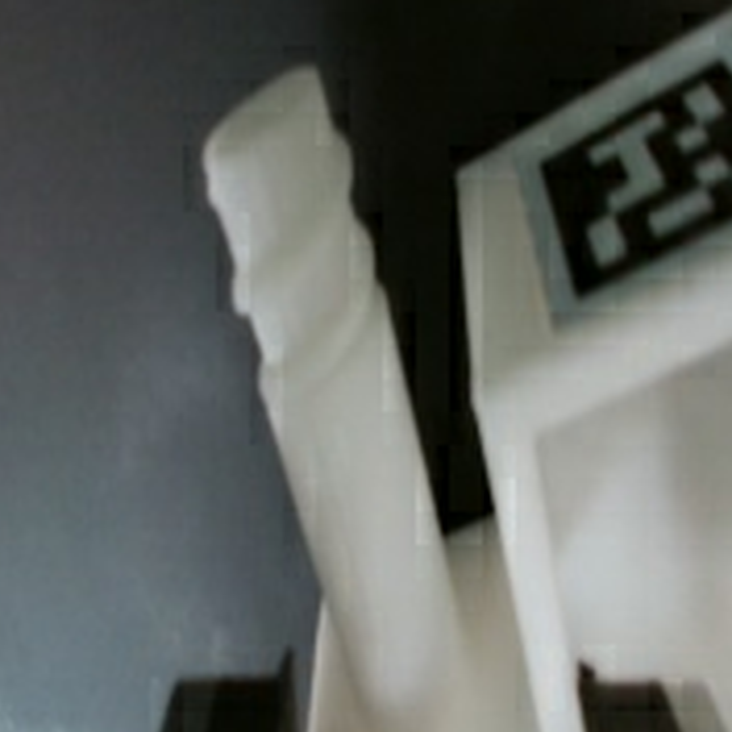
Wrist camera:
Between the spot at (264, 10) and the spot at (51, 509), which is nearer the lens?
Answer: spot at (264, 10)
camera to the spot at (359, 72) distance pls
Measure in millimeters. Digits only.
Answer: 81
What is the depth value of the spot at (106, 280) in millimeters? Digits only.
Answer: 91
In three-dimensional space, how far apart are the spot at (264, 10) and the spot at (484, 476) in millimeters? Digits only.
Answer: 48
